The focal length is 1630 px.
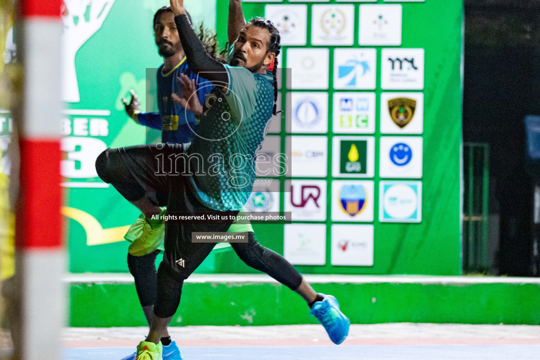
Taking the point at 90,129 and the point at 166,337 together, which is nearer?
the point at 166,337

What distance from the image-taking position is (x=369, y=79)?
1469 cm

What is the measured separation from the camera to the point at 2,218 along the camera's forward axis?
16.7 feet

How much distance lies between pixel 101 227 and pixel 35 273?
1051 centimetres

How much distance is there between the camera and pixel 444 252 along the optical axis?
1471 cm

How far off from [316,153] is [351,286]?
1.86 metres

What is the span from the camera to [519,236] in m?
15.9

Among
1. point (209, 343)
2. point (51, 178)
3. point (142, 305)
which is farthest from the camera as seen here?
point (209, 343)

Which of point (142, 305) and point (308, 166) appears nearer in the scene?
point (142, 305)

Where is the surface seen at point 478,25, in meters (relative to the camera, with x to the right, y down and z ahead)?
(2.09, -1.54, 16.30)

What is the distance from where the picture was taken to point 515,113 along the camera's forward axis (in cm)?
1614

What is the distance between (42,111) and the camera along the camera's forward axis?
354 centimetres

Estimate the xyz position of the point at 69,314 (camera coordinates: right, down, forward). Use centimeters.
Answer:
(-154, 103, 1247)

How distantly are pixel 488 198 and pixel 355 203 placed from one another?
1782 mm

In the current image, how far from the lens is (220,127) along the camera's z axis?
7.73 metres

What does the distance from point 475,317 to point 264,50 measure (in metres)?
5.73

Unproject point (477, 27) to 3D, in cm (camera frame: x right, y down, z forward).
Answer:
(207, -153, 1630)

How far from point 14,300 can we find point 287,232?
1094 centimetres

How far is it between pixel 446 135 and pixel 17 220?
37.5 feet

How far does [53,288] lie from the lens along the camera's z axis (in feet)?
11.5

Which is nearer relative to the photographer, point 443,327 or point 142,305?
point 142,305

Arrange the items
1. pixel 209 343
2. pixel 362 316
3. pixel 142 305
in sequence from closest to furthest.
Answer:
pixel 142 305, pixel 209 343, pixel 362 316

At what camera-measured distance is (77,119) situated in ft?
45.6
